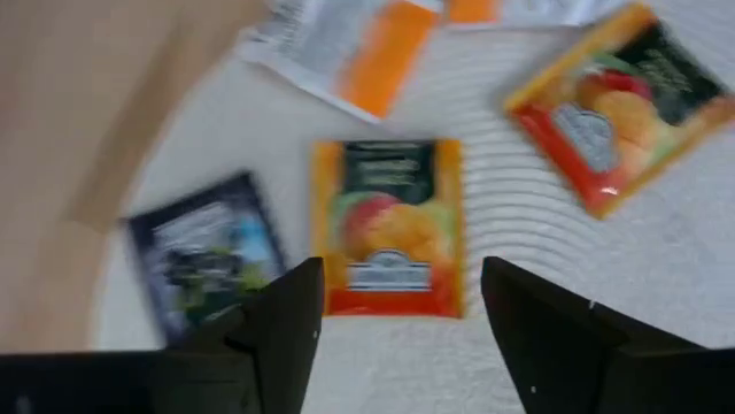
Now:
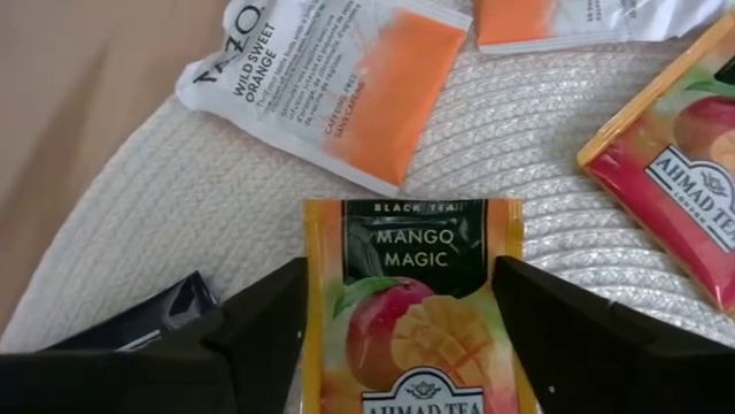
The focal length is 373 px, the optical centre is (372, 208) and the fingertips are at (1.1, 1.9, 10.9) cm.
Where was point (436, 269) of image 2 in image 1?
[401, 186]
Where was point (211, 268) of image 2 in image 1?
[257, 164]
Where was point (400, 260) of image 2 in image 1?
[377, 180]
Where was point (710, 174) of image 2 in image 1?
[596, 121]
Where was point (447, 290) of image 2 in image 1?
[407, 199]
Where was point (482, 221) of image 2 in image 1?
[434, 154]
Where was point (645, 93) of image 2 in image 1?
[560, 63]
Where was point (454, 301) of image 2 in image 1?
[411, 208]
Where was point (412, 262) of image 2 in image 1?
[385, 181]
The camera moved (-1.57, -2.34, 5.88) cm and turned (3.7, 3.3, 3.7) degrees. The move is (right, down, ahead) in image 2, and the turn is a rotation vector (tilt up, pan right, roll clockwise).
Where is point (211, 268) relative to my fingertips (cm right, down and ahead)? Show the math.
In image 1: (257, 164)
Lens distortion: small
Corrected for the turn = (257, 164) rotated by (-3.7, -3.3, -3.7) degrees = (232, 196)
Shift in y = 196 - 268 = -72 px
Pixels from centre = 196 - 208 = -12 px
Depth = (focal length * move down - pixels from centre * move ahead) / shift = (373 * (-2.34) - (-12) * 5.88) / (-72) = (-872.82 - (-70.56)) / (-72) = -802.26 / (-72) = 11.1 cm
Right of the camera = (x - centre x) * depth / focal length = (211 - 372) * 11.1 / 373 = -4.8 cm
Down from the camera = (y - centre y) * depth / focal length = (268 - 208) * 11.1 / 373 = 1.8 cm
From the fingertips = (right, down, depth) - fingertips = (-4.8, 1.8, 11.1) - (1.1, 1.9, 10.9) = (-5.9, -0.1, 0.2) cm
Between the fingers? no
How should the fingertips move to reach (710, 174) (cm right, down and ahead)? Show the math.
In image 1: (596, 121)
Lens distortion: small
Corrected for the turn = (596, 121) rotated by (-3.7, -3.3, -3.7) degrees = (560, 135)
Shift in x = 560 - 710 = -150 px
Pixels from centre = 560 - 372 = 188 px
Depth = (focal length * move right - pixels from centre * move ahead) / shift = (373 * (-1.57) - 188 * 5.88) / (-150) = (-585.61 - 1105.44) / (-150) = -1691.05 / (-150) = 11.3 cm
Right of the camera ~ 10.4 cm
Down from the camera ~ -1.1 cm
From the fingertips = (right, down, depth) - fingertips = (10.4, -1.1, 11.3) - (1.1, 1.9, 10.9) = (9.3, -3.0, 0.4) cm
Between the fingers? no
